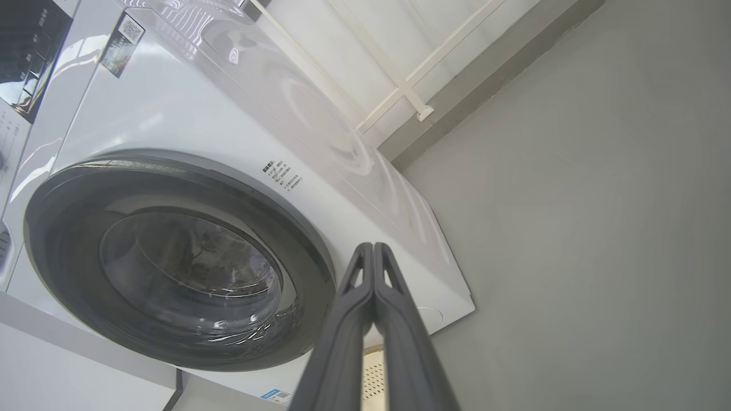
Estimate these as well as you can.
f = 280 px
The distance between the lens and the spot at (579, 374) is 0.41 metres.
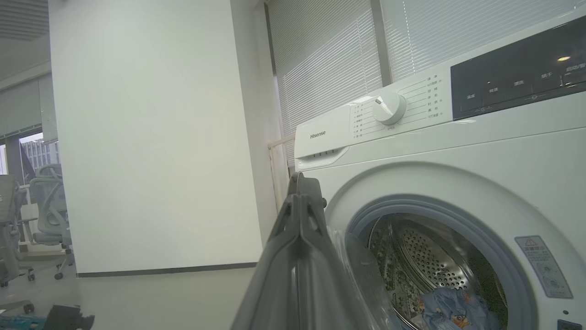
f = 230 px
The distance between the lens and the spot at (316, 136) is 0.56 metres.
